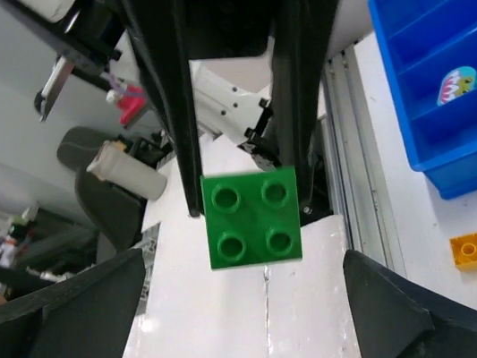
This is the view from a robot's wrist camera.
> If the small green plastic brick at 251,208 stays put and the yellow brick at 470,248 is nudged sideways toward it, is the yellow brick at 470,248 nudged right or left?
left
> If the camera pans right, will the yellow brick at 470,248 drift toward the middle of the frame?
yes
